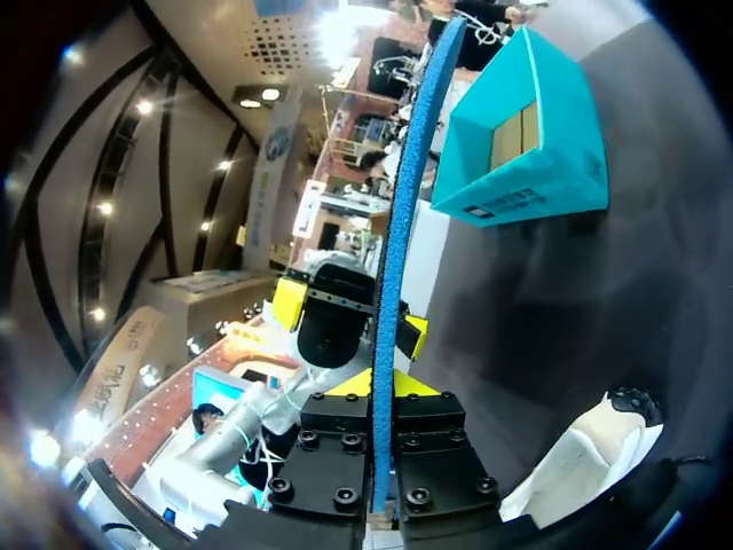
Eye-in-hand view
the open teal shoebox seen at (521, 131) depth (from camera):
39.6 cm
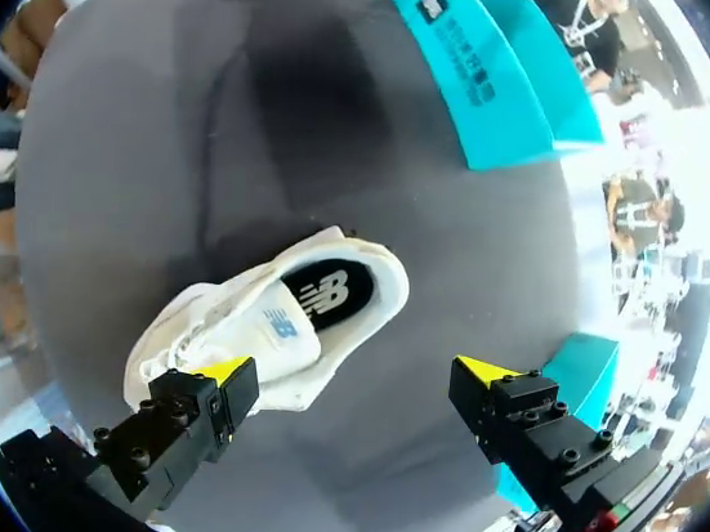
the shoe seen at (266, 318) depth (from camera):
17.9 cm
